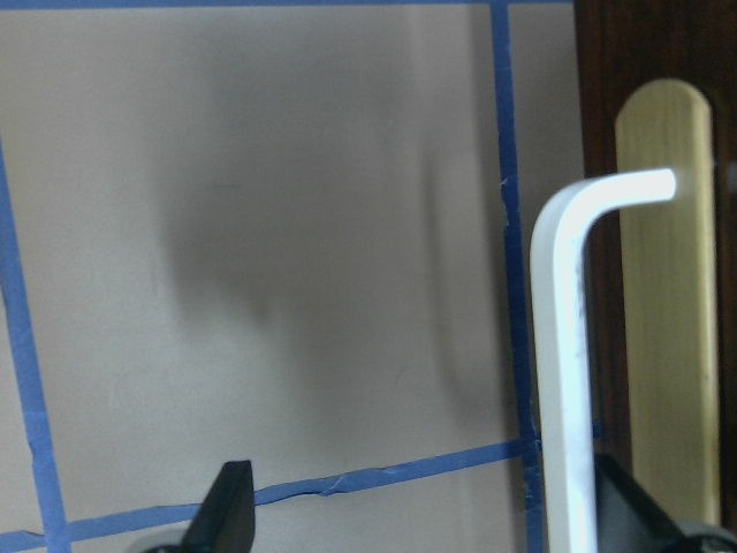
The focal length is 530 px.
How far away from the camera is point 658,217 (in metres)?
0.15

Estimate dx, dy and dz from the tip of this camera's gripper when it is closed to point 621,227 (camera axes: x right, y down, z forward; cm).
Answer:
(6.5, -7.3, 0.6)

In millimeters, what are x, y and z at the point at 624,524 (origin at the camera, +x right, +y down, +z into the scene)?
(57, 55, 119)

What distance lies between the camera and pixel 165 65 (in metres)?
0.24

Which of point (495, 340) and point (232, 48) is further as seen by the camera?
point (495, 340)

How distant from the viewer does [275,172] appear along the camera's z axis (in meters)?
0.26

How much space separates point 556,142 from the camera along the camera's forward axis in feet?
0.94

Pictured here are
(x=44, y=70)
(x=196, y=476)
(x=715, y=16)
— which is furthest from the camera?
(x=196, y=476)

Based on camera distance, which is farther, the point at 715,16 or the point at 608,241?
the point at 608,241

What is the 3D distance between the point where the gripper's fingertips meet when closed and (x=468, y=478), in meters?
0.15

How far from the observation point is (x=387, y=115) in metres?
0.27

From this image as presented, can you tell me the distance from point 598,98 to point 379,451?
7.72 inches

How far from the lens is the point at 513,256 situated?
28.7cm

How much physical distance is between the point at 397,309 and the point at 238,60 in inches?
5.58

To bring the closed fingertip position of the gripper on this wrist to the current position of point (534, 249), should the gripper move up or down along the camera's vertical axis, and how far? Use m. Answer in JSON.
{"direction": "up", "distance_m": 0.066}

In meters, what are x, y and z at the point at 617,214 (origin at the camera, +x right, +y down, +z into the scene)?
(0.077, -0.020, 0.167)

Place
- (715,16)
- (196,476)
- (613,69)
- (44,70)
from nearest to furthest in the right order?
(715,16) → (613,69) → (44,70) → (196,476)

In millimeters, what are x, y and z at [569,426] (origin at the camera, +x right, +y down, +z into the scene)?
(53, 40, 143)

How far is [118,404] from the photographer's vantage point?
25.1 cm

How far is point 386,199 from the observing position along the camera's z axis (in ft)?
0.88

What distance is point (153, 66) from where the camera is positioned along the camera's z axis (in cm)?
24.0

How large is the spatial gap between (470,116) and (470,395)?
0.483 feet

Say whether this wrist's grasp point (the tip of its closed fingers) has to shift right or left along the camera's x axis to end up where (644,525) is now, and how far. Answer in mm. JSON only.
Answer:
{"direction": "right", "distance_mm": 44}

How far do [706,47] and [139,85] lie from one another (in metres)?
0.22

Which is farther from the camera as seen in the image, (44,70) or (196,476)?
(196,476)

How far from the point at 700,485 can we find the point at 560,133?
0.20 m

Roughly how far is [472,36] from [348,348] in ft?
0.56
